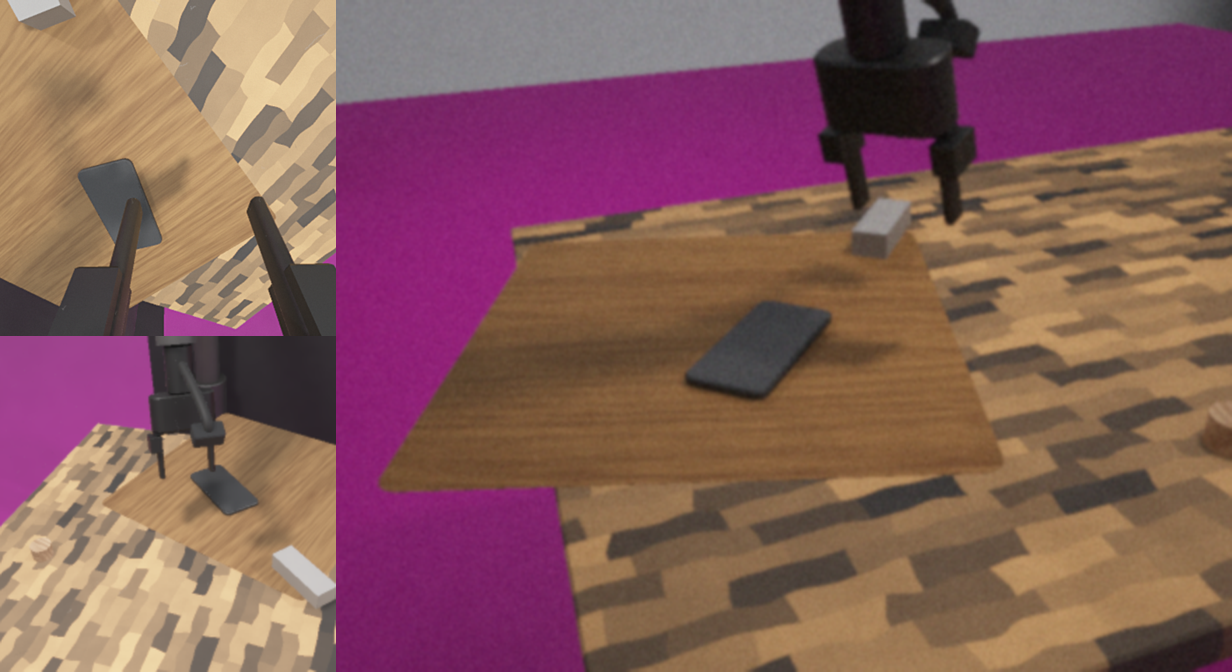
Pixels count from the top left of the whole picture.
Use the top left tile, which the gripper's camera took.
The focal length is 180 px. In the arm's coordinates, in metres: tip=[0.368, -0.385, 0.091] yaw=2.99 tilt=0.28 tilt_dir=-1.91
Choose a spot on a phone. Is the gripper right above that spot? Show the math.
Phone: pixel (113, 195)
Where the gripper would land: (182, 151)
Gap right in the image ≈ -0.089 m
Gap up in the image ≈ -0.053 m
Image right, in the arm's axes = (cos(yaw), sin(yaw)) = (cos(2.99), sin(2.99)) = (-0.989, 0.151)
Image up, in the arm's axes = (-sin(yaw), cos(yaw)) = (-0.151, -0.989)
Move = gap right × image right + gap up × image up = -0.089 × (-0.989, 0.151) + (-0.053) × (-0.151, -0.989) = (0.096, 0.039) m
Target = tip + move = (0.368, -0.385) + (0.096, 0.039) = (0.464, -0.346) m
Length of the move = √(0.096² + 0.039²) = 0.104 m
Lined up (within 0.02 m)? 0.104 ≥ 0.02, so no
